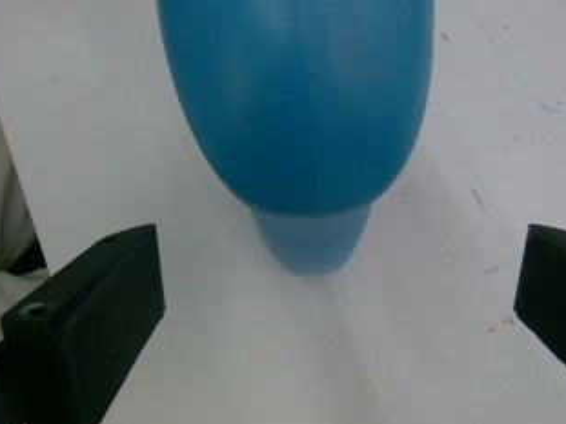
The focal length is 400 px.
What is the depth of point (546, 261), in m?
0.085
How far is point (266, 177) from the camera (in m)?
0.073
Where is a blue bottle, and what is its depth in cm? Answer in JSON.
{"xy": [301, 73], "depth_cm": 6.3}
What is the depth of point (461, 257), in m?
0.219
